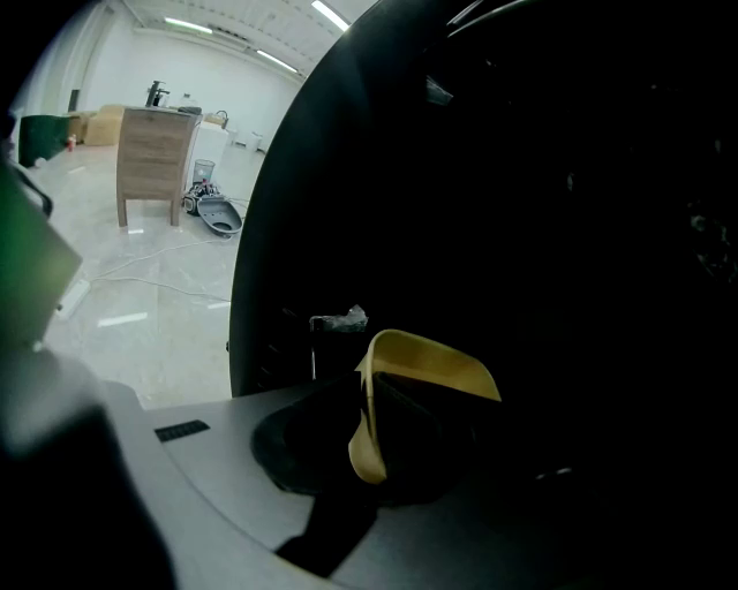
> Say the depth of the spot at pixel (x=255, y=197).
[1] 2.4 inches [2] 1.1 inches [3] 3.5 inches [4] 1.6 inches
3
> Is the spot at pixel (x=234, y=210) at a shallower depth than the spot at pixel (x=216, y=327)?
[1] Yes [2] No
2
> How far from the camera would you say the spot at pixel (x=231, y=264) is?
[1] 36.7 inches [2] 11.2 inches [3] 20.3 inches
1
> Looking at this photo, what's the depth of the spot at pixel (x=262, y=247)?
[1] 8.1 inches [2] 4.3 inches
2
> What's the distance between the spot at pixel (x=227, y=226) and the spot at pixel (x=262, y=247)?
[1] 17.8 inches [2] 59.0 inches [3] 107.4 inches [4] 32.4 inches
2
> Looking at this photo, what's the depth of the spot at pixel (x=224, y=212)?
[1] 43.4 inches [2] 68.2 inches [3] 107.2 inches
1
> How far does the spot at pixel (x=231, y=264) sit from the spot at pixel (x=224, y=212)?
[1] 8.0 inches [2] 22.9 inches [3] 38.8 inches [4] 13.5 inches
2
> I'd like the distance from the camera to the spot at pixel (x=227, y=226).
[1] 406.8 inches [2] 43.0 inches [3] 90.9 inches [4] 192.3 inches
2
